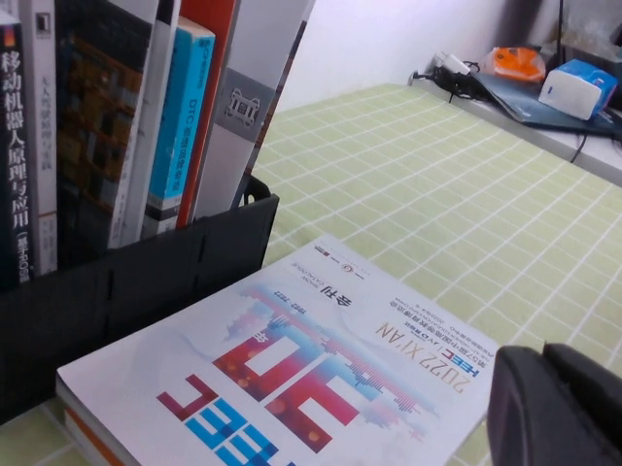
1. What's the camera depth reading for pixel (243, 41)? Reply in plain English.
The distance between the lens and pixel (243, 41) is 45.3 cm.
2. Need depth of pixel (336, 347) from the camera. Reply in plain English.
The estimated depth of pixel (336, 347) from the camera is 48.5 cm.
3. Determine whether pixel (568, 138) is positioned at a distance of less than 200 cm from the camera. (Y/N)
Y
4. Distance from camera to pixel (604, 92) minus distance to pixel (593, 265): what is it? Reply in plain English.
The additional distance from the camera to pixel (604, 92), beyond pixel (593, 265), is 48.4 cm.
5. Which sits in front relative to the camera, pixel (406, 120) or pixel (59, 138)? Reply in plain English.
For pixel (406, 120) versus pixel (59, 138), closer to the camera is pixel (59, 138).
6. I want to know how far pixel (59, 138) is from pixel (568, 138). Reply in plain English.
A string stretched from pixel (59, 138) to pixel (568, 138) would measure 102.7 cm.
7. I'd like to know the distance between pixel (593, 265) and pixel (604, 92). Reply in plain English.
The segment joining pixel (593, 265) and pixel (604, 92) has a length of 64.1 cm.
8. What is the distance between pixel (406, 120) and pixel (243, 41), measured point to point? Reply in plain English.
A string stretched from pixel (406, 120) to pixel (243, 41) would measure 61.9 cm.
